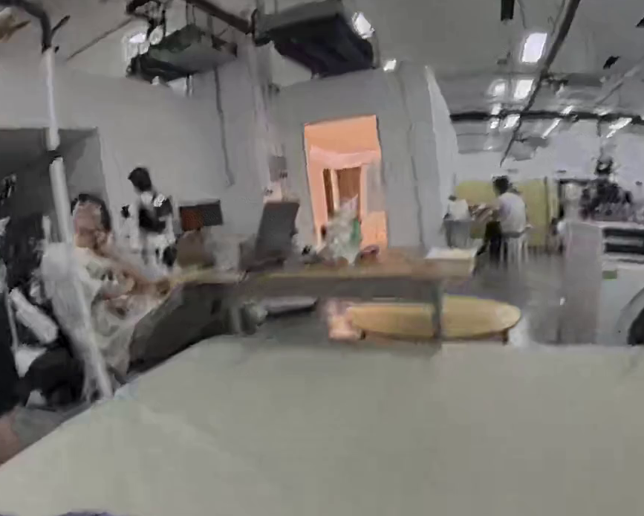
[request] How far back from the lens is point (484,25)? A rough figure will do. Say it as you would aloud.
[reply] Two hundred fifty-three inches.
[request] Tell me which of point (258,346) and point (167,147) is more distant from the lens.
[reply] Point (167,147).
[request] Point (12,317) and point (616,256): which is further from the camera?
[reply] Point (12,317).
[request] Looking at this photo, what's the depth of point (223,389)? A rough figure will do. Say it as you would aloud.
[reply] Thirty-one inches.
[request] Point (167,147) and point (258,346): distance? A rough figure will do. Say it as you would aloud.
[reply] One hundred ninety-six inches.
